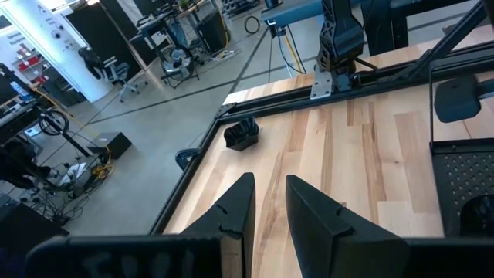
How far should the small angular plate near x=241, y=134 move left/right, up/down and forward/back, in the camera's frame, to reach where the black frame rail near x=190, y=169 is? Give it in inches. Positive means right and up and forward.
(-5.0, -3.4, 0.7)

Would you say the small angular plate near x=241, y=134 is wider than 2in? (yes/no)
yes

